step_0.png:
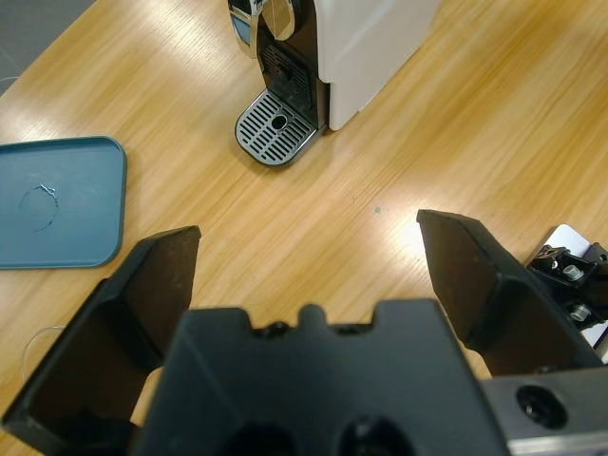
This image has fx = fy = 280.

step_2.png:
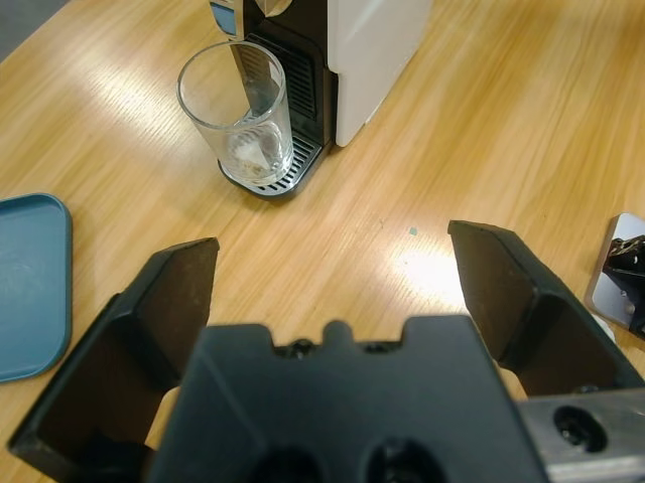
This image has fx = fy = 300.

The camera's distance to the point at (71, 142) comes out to 30.9 centimetres.
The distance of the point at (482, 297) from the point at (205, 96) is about 24.0 centimetres.
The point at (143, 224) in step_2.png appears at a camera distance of 28.7 centimetres.
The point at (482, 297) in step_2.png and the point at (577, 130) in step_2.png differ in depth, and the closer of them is the point at (482, 297) in step_2.png.
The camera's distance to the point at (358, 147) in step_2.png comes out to 31.6 centimetres.
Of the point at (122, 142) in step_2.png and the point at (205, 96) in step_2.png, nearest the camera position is the point at (205, 96) in step_2.png.
